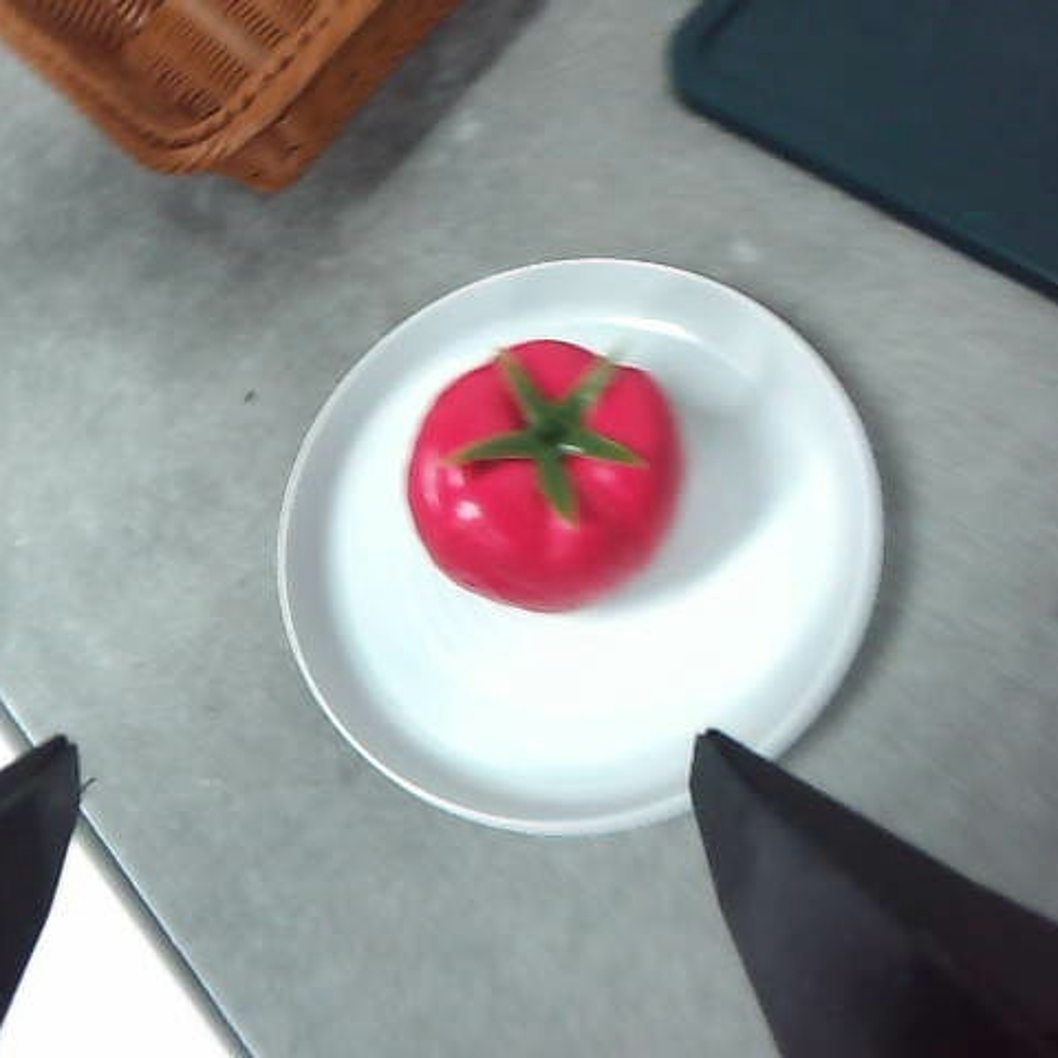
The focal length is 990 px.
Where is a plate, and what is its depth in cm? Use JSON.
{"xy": [589, 730], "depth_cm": 29.9}
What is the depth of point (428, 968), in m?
0.298
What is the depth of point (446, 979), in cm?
29.5
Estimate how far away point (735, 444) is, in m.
0.310
